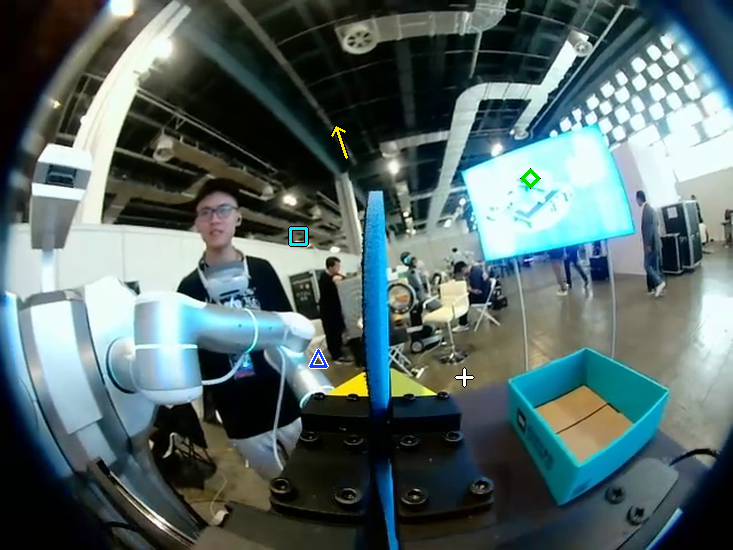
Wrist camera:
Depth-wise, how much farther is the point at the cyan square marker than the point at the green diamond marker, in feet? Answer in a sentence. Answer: The point at the cyan square marker is farther by 18.1 ft.
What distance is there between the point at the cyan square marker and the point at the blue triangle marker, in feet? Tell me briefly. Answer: Somewhere around 13.5 ft.
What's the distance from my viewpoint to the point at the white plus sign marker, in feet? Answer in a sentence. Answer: It's 7.7 ft away.
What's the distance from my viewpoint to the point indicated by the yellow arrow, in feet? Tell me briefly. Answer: 14.6 ft, roughly.
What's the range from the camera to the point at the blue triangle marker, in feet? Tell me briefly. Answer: Approximately 12.3 ft.
